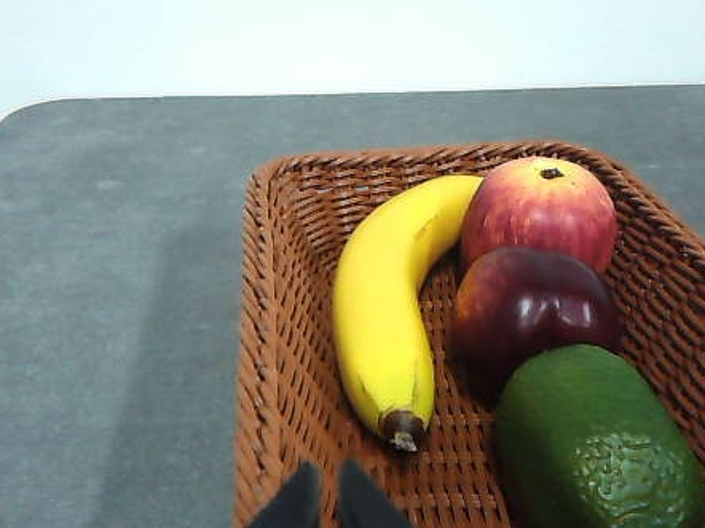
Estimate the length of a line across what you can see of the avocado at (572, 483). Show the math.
True size ~ 5.8 cm
Edge pixels: (518, 517), (672, 421)
Size in the image = sqrt((672 - 518)**2 + (517 - 421)**2) = 181 px
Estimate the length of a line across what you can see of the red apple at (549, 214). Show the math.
True size ~ 6.6 cm
Edge pixels: (466, 213), (615, 215)
Size in the image = sqrt((615 - 466)**2 + (215 - 213)**2) = 149 px
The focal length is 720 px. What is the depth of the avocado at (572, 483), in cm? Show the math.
Distance from the camera = focal length * true size / size in the image = 720 * 5.8 / 181 = 23.1 cm
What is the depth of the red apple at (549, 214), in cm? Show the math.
Distance from the camera = focal length * true size / size in the image = 720 * 6.6 / 149 = 31.9 cm
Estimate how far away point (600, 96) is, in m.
0.67
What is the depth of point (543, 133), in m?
0.59
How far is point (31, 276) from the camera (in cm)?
41.0
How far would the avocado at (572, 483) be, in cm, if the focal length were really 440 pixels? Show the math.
Distance from the camera = focal length * true size / size in the image = 440 * 5.8 / 181 = 14.1 cm
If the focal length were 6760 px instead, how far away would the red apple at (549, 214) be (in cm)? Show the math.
Distance from the camera = focal length * true size / size in the image = 6760 * 6.6 / 149 = 299.4 cm
